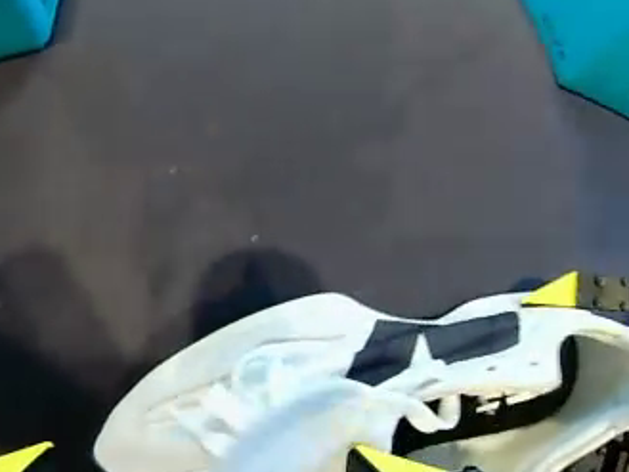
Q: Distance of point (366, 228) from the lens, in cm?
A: 23.1 centimeters
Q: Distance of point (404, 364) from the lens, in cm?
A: 15.4 centimeters
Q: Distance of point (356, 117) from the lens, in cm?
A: 24.3 centimeters
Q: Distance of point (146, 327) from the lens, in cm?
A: 19.3 centimeters
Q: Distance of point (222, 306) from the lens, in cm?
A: 20.5 centimeters
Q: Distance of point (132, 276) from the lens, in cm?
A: 19.6 centimeters
